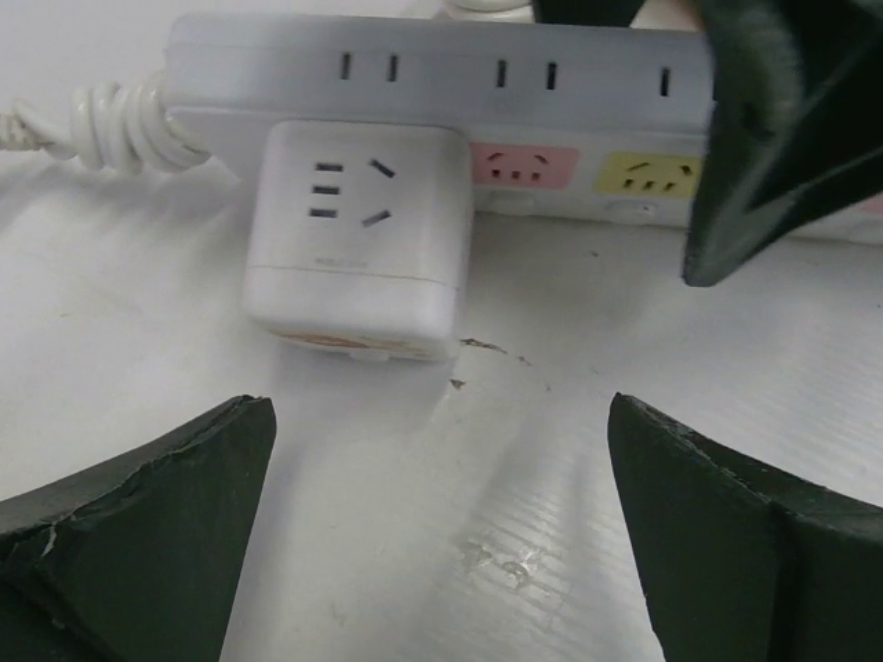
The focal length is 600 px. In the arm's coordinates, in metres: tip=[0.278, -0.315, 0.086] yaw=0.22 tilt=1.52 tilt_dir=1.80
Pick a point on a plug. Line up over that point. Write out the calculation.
Plug: at (353, 233)
Where the gripper would land: (485, 489)
Gap right in the picture ≈ -0.015 m
Gap up in the picture ≈ 0.040 m
Picture right, in the arm's axes = (cos(yaw), sin(yaw)) = (cos(0.22), sin(0.22)) = (0.976, 0.218)
Picture up, in the arm's axes = (-sin(yaw), cos(yaw)) = (-0.218, 0.976)
Move = gap right × picture right + gap up × picture up = -0.015 × (0.976, 0.218) + 0.040 × (-0.218, 0.976) = (-0.023, 0.036) m
New position = tip + move = (0.278, -0.315) + (-0.023, 0.036) = (0.255, -0.279) m
Length of the move = √((-0.023)² + 0.036²) = 0.043 m
Lined up before moving (within 0.02 m)? 0.043 ≥ 0.02, so no
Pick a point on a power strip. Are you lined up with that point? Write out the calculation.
Power strip: at (469, 75)
Where the gripper would land: (485, 489)
Gap right in the picture ≈ 0.021 m (measured in the arm's xy plane; from this camera angle, the point appears left of the landing spot)
Gap up in the picture ≈ 0.071 m
Picture right, in the arm's axes = (cos(yaw), sin(yaw)) = (cos(0.22), sin(0.22)) = (0.976, 0.218)
Picture up, in the arm's axes = (-sin(yaw), cos(yaw)) = (-0.218, 0.976)
Move = gap right × picture right + gap up × picture up = 0.021 × (0.976, 0.218) + 0.071 × (-0.218, 0.976) = (0.005, 0.074) m
New position = tip + move = (0.278, -0.315) + (0.005, 0.074) = (0.283, -0.241) m
Length of the move = √(0.005² + 0.074²) = 0.074 m
Lined up (within 0.02 m)? 0.074 ≥ 0.02, so no
